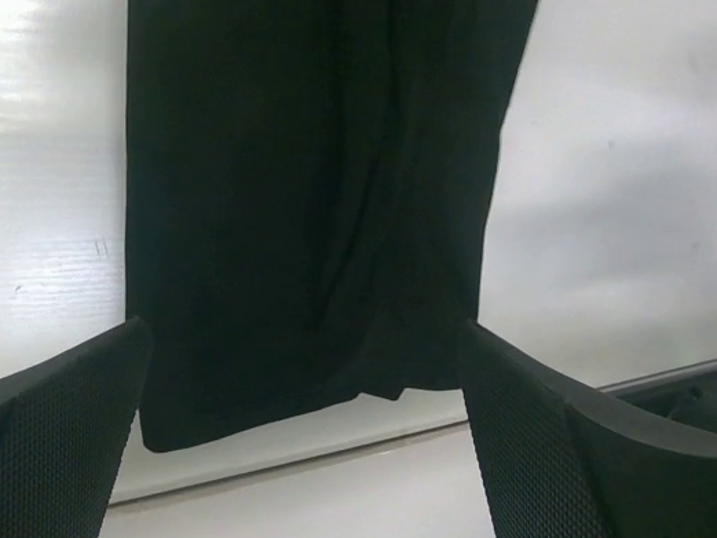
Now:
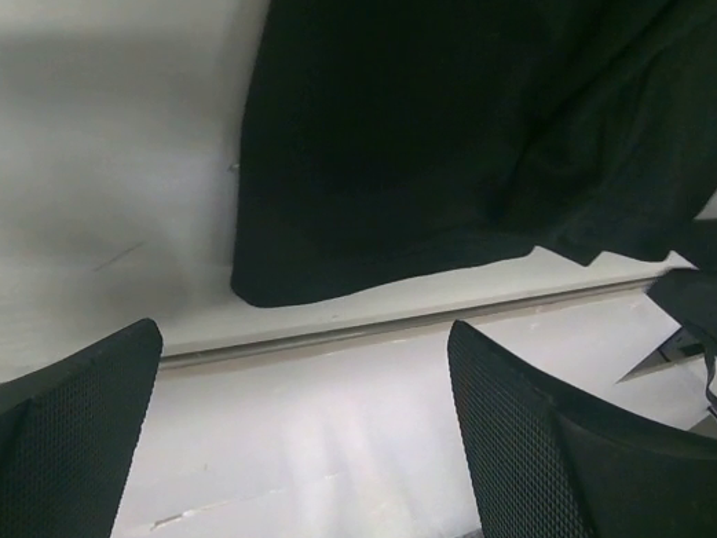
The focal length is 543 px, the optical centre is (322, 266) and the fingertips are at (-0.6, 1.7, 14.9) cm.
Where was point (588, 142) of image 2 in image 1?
[346, 321]
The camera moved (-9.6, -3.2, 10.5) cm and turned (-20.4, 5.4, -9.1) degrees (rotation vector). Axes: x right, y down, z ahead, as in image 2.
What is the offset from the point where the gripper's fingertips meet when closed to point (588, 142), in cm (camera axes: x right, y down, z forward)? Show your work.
Match in image 1: (346, 321)
Lens distortion: small
Corrected for the turn = (346, 321) rotated by (20.4, -5.4, 9.1) degrees = (301, 124)
Disparity in x = 301 − 588 = -287 px
Pixels from centre = 301 − 322 = -21 px
Depth = (focal length × move right − pixels from centre × move ahead) / disparity = (543 × (-9.6) − (-21) × 10.5) / (-287) = (-5212.8 − (-220.5)) / (-287) = -4992.3 / (-287) = 17.4 cm
Right of the camera = (x − centre x) × depth / focal length = (588 − 322) × 17.4 / 543 = 8.5 cm
Down from the camera = (y − centre y) × depth / focal length = (142 − 266) × 17.4 / 543 = -4.0 cm
From the fingertips = (right, down, depth) − fingertips = (8.5, -4.0, 17.4) − (-0.6, 1.7, 14.9) = (9.1, -5.7, 2.5) cm
Between the fingers? no
